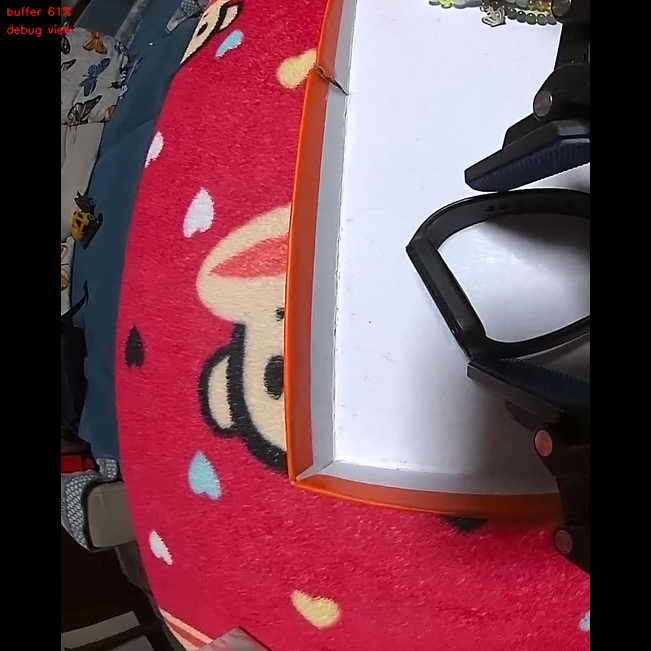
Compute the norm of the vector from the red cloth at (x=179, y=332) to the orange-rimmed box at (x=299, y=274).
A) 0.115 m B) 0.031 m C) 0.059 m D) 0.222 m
A)
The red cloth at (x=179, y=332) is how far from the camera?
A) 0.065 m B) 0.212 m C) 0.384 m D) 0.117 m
B)
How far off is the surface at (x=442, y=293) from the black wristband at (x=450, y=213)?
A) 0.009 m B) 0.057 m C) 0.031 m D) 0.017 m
C)
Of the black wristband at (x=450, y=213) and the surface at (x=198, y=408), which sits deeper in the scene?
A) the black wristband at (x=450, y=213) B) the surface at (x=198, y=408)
B)
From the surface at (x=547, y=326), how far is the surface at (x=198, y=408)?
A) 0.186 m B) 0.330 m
A)
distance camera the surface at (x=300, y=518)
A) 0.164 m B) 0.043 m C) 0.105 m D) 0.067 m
A)
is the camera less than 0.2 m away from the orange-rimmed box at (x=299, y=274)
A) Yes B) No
A)
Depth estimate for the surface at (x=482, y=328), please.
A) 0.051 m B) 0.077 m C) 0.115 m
C)
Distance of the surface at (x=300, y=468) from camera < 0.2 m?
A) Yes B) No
A)
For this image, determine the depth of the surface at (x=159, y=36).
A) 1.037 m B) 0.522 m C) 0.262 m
A)
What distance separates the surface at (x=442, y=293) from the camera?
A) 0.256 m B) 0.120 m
B)
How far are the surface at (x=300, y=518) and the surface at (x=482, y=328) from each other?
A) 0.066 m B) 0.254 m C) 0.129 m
C)
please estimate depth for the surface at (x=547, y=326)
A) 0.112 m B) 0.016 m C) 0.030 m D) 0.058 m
A)
